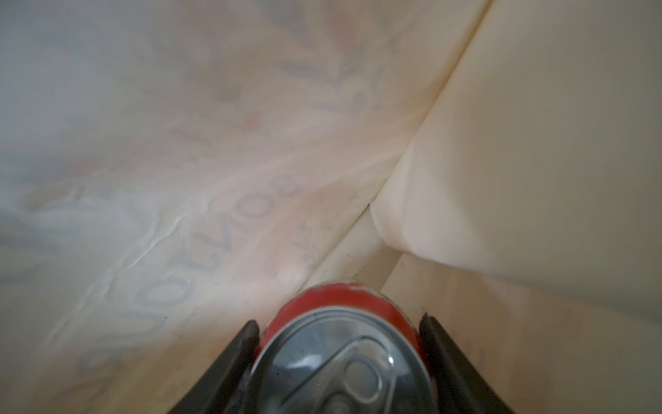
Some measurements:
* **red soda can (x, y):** column 340, row 369
